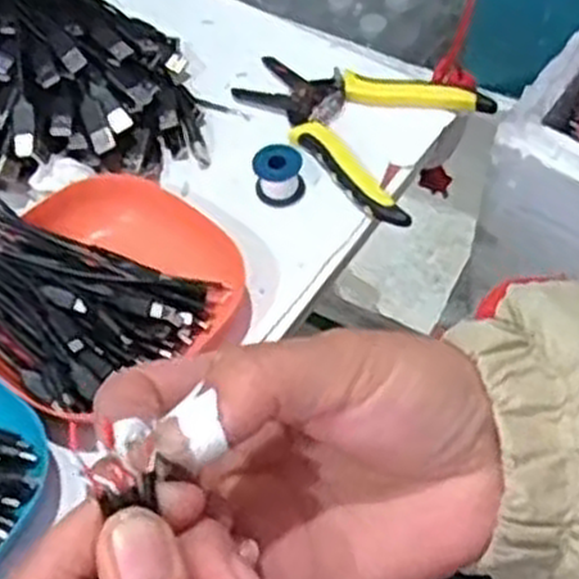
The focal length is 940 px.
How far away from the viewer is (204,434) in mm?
236

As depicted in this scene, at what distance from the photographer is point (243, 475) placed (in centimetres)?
28.5

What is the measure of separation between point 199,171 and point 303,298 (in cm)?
11.4

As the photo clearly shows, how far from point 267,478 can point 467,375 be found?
0.218 ft

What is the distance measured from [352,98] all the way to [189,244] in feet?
0.52

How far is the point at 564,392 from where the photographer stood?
10.86 inches

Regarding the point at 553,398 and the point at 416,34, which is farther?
the point at 416,34

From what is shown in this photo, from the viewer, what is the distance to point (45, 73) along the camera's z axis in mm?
571

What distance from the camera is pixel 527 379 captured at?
10.83 inches

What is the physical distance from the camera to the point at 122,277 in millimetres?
521

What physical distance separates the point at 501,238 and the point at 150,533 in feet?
1.72

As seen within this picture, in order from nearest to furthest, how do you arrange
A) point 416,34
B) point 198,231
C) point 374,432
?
point 374,432 → point 198,231 → point 416,34

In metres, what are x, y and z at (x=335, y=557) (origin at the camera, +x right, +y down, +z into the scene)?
(0.013, 0.076, 0.275)

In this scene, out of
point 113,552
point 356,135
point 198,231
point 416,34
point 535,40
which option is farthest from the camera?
point 416,34

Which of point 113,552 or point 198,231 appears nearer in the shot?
point 113,552

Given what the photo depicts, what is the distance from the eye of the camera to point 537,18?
3.070ft

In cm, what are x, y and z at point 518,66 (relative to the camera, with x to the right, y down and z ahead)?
(24.6, -24.0, 98.8)

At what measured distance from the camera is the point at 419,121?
60.6 cm

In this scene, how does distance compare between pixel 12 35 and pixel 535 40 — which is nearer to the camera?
pixel 12 35

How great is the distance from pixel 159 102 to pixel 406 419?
0.39 meters

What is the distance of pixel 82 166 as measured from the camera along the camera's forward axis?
565 millimetres

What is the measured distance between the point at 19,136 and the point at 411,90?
24.7 centimetres

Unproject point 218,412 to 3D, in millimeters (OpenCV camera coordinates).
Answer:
(-17, 30, 238)
